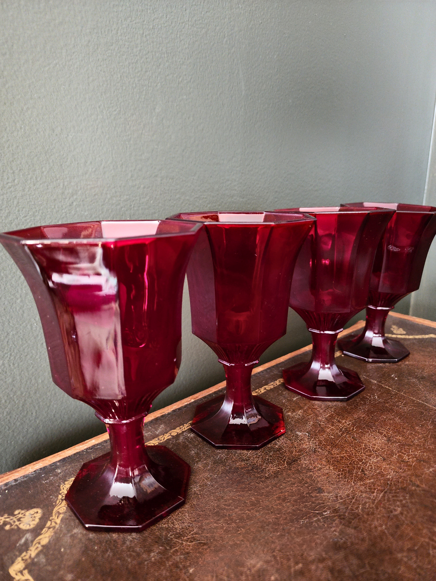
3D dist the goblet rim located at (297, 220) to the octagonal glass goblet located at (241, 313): 6.5 cm
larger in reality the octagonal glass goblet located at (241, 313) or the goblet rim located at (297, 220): the octagonal glass goblet
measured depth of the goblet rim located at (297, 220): 29.3 cm
